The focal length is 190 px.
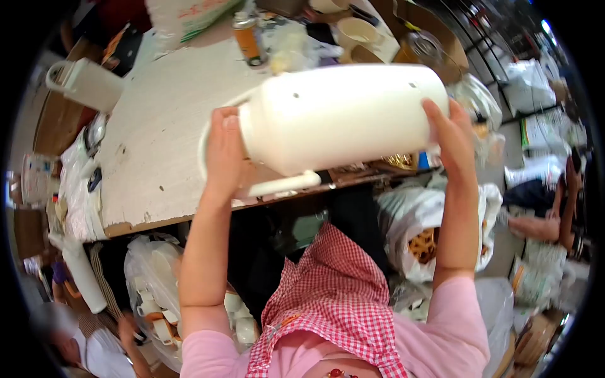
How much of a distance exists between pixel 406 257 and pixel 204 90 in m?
0.830

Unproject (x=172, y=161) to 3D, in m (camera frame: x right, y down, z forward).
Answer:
(-0.360, -0.097, 0.443)

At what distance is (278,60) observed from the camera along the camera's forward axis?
38.0cm

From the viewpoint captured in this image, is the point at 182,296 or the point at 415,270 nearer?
the point at 182,296

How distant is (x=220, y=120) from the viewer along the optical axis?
0.784 feet

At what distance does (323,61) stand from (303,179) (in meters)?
0.323

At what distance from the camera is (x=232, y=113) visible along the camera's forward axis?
24.2cm

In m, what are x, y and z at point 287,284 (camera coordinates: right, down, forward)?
(-0.042, 0.237, 0.482)

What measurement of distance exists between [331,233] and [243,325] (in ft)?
1.386

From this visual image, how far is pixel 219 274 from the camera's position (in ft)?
0.895

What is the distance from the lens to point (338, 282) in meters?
0.463

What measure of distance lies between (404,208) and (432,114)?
23.59 inches

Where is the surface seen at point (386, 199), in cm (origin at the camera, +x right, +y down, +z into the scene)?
(41.4, 1.3, 90.3)

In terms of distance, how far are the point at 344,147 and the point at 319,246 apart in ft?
1.363

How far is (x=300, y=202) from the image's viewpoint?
1.084 m

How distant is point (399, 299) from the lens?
554 millimetres

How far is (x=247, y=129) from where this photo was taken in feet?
0.761

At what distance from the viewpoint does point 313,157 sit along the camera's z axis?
0.806ft

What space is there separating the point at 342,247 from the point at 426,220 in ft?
0.962
